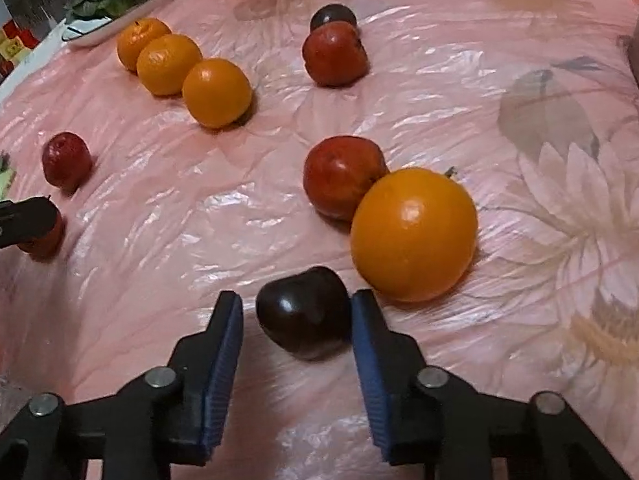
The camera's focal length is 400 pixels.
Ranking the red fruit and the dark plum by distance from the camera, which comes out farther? The red fruit
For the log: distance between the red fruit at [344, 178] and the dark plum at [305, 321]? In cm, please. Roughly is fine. 5 cm
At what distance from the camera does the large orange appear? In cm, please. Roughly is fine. 11 cm
